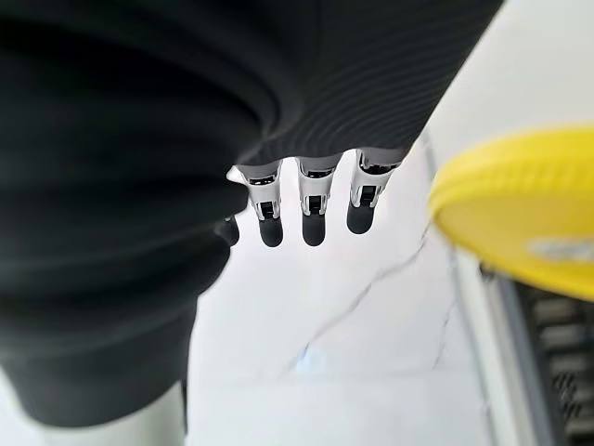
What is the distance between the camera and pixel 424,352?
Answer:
51 centimeters
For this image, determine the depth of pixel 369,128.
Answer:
9 centimeters
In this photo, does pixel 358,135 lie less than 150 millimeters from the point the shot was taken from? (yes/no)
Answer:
yes
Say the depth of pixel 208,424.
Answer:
63 centimeters
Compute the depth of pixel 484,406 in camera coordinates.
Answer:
48 centimeters
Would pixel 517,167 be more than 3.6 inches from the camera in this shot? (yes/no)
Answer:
yes
